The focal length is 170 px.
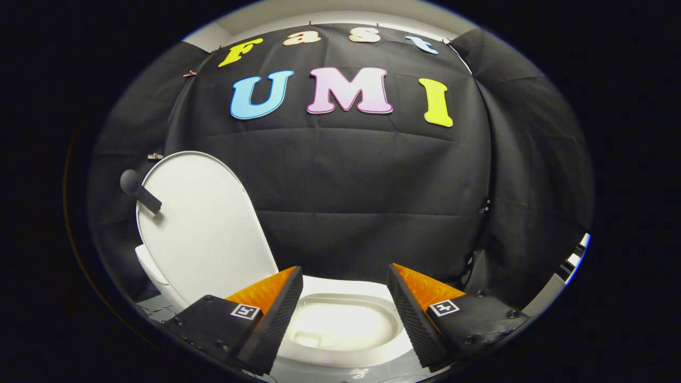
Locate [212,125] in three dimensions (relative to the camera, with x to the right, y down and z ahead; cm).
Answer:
(-65.9, -41.5, 60.2)

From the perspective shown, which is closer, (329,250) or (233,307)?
(233,307)

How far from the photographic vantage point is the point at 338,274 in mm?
740

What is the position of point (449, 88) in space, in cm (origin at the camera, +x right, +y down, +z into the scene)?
(55.2, -66.8, 61.2)

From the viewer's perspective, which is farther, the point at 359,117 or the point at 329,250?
the point at 329,250

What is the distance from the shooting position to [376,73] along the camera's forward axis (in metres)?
0.606

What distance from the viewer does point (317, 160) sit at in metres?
0.674

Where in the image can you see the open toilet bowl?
(346, 324)

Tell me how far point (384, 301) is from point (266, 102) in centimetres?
97.7

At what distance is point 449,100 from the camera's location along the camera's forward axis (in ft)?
2.062

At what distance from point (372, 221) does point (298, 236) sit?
32.0cm

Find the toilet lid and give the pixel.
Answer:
(205,229)

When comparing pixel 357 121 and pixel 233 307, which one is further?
pixel 357 121

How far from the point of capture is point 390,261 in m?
0.739

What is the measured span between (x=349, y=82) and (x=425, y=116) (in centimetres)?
38.7

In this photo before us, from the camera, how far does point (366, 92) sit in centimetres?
62.9

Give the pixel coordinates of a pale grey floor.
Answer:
(340, 372)

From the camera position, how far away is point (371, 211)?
0.705 meters

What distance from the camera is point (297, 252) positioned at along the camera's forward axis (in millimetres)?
713

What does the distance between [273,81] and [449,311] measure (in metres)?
0.983
